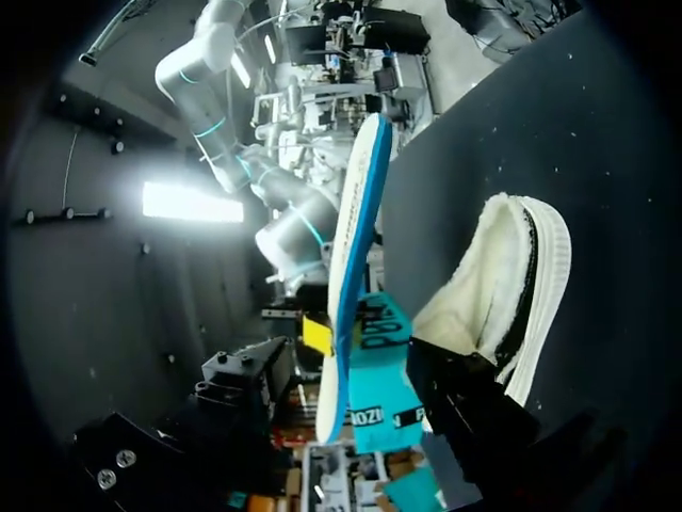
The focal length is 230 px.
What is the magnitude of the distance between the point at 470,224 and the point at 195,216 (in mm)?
2686

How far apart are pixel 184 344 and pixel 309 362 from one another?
3.419 meters

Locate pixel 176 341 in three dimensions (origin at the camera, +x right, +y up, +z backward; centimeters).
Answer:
(-239.5, -111.2, -233.9)

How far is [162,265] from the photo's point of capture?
2185 mm

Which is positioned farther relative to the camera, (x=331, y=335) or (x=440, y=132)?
(x=440, y=132)

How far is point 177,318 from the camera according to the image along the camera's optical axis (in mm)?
2431

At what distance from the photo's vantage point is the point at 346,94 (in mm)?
1686

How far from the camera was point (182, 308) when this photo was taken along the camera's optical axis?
2.568 m

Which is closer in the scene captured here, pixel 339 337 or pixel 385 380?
pixel 339 337

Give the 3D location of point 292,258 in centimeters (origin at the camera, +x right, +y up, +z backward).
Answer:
(-9.7, 0.7, -39.0)

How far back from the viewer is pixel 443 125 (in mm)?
260

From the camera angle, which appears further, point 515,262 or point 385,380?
point 385,380

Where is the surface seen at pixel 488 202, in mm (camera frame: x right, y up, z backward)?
(109, 46, -144)

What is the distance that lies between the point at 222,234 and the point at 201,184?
114.8cm

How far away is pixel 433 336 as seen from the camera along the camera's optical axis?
17.4cm

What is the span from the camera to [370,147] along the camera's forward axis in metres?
0.102

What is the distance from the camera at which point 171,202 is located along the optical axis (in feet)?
5.376

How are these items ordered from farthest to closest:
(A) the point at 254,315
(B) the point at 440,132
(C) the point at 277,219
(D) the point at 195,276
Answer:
(A) the point at 254,315 > (D) the point at 195,276 > (C) the point at 277,219 > (B) the point at 440,132

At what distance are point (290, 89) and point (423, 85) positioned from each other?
1.079m

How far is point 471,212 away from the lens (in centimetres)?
23.8

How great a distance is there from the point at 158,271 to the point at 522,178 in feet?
10.539

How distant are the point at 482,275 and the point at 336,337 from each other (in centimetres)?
14.6

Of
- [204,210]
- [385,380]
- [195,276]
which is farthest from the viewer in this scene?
[195,276]
